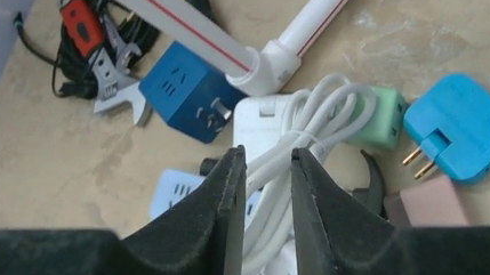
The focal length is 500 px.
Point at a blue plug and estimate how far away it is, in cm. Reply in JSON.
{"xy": [463, 129], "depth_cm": 32.0}
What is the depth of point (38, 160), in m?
0.56
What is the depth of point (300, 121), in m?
0.33
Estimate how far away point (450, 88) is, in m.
0.34
